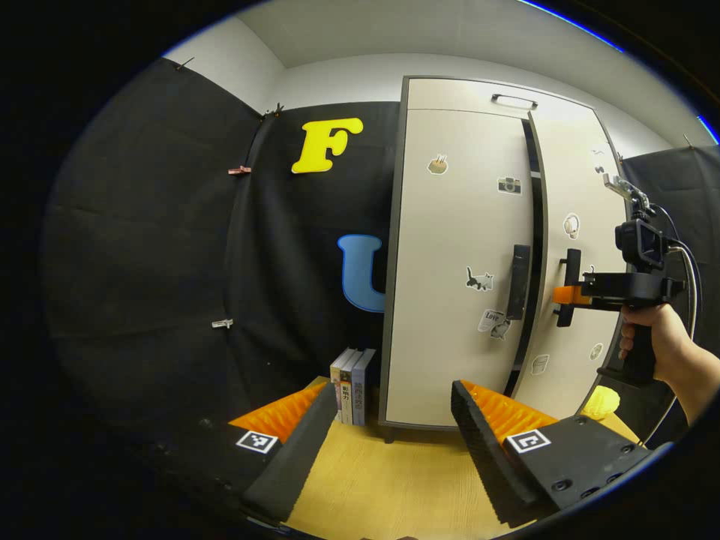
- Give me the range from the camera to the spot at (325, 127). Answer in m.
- 0.87 m
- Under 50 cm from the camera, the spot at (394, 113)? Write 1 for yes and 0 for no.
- 0
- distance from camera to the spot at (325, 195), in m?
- 0.88 m
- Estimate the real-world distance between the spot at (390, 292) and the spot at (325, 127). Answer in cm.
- 90 cm
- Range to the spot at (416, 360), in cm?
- 44 cm
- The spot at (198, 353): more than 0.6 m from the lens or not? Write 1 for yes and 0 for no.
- 1
